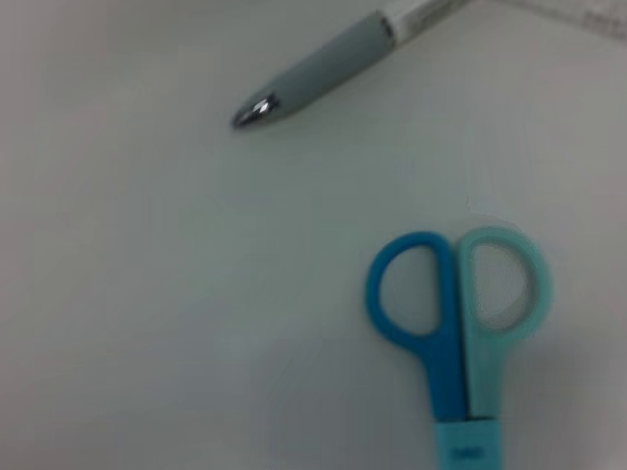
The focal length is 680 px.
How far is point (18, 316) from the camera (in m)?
0.213
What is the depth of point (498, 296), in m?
0.202
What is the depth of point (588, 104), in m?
0.207
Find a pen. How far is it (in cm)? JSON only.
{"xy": [393, 25], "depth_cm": 20.6}
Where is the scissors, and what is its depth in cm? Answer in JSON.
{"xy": [462, 355], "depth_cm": 19.8}
